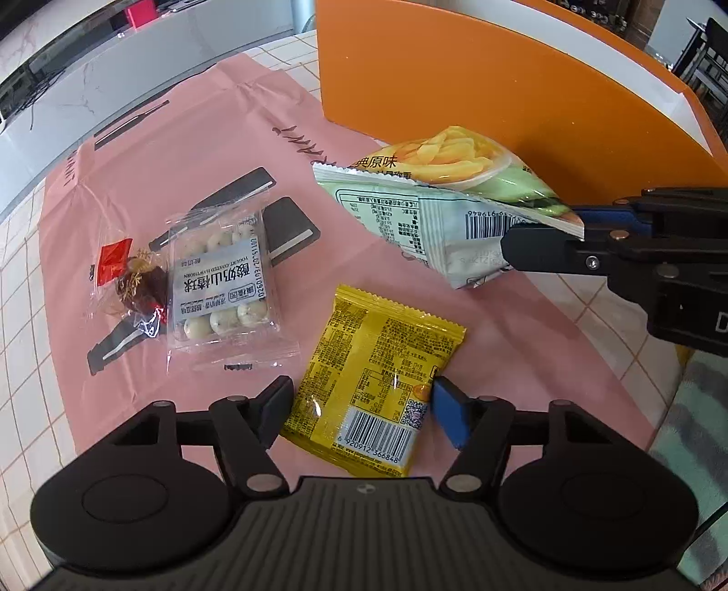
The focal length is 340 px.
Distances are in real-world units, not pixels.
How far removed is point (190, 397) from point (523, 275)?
20.0cm

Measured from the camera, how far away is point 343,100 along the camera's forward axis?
0.729ft

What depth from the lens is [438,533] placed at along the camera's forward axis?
0.046 meters

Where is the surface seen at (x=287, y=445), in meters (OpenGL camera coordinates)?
(-0.036, -0.066, -0.146)

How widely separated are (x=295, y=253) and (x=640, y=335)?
0.756ft

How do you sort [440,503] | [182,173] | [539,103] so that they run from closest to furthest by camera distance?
[440,503]
[539,103]
[182,173]

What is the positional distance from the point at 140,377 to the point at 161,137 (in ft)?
0.731

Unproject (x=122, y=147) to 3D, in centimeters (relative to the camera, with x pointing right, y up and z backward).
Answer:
(-24.0, 15.6, -24.6)

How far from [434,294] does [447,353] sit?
4.4 centimetres

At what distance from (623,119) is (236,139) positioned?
0.269 meters

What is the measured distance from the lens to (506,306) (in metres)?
0.180

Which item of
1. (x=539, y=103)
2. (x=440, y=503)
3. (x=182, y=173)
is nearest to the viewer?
(x=440, y=503)

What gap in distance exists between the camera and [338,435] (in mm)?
137

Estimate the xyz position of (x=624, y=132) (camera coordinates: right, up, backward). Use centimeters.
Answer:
(13.5, 9.0, -12.1)

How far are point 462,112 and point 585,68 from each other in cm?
8.5

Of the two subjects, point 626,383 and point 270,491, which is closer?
point 270,491

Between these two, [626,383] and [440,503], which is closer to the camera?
[440,503]

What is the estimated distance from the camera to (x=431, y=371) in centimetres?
14.5

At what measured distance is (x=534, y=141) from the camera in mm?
165

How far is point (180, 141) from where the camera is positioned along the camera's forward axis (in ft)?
0.795

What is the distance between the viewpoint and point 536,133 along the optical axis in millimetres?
161

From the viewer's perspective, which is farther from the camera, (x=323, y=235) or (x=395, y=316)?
(x=323, y=235)

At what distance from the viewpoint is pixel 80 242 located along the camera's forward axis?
0.200 m
